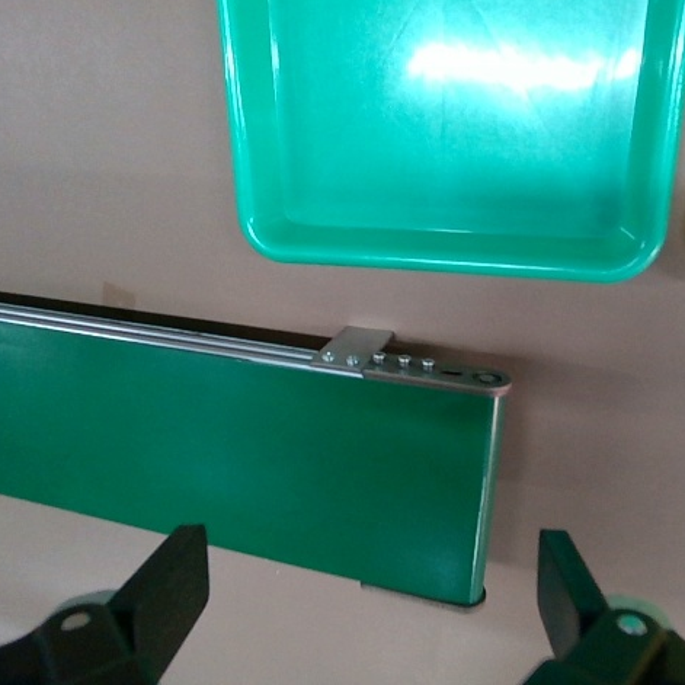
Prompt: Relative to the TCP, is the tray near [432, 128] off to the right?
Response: yes

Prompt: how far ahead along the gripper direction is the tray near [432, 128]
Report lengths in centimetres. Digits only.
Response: 18.4

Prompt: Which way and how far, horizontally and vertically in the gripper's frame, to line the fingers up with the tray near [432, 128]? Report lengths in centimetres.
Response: 2.3 right; 16.2 up

